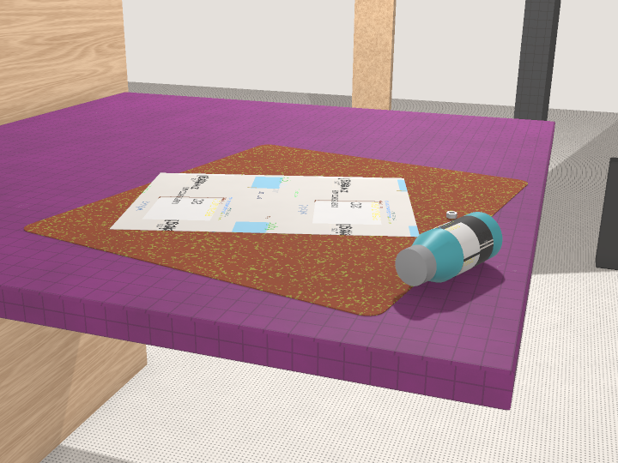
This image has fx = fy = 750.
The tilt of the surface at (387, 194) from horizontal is 0 deg.
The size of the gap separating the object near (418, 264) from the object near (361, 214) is 5.2 cm.
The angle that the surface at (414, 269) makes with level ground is 90 deg.
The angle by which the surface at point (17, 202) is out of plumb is 90 deg.
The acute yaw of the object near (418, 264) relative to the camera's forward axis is 43 deg.
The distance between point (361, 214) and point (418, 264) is 20.4 cm.
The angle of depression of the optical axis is 19 deg.
